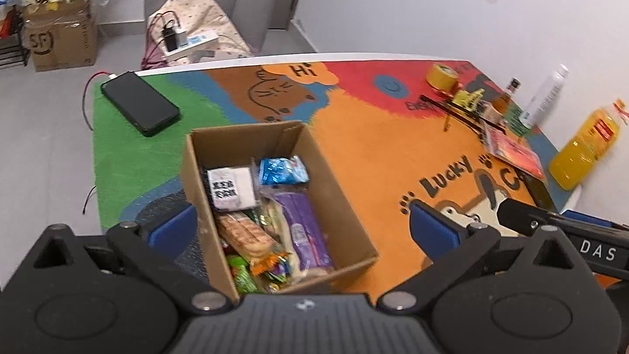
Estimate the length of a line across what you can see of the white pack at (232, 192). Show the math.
Real span ≈ 5.2 cm
Edge pixels: (230, 167), (235, 210)
Apparent span = √((235 - 230)² + (210 - 167)²) = 43 px
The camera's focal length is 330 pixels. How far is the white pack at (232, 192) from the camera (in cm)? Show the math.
Distance from the camera = focal length × real span / apparent span = 330 × 5.2 / 43 = 39.9 cm
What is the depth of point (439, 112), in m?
0.760
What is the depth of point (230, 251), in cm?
35.7
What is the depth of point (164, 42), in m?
0.949
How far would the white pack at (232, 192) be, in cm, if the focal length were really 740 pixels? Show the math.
Distance from the camera = focal length × real span / apparent span = 740 × 5.2 / 43 = 89.5 cm
